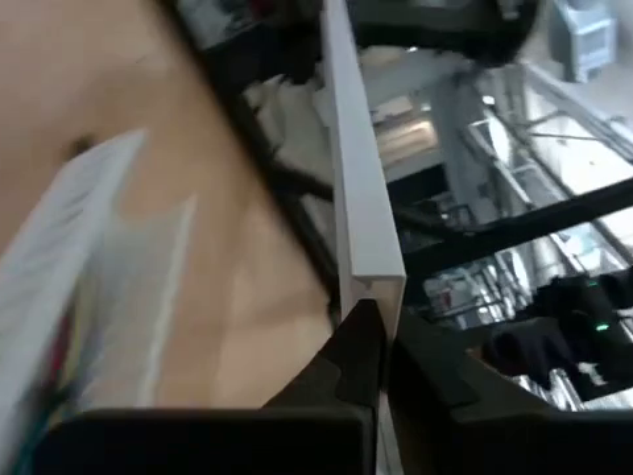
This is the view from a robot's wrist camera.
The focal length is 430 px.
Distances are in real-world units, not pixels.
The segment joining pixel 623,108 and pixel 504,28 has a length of 333.5 centimetres.
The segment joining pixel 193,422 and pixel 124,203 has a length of 25.7 centimetres.
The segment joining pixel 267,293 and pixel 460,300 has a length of 360.2 centimetres.
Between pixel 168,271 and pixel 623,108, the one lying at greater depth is pixel 623,108.
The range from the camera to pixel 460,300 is 373.7 centimetres.
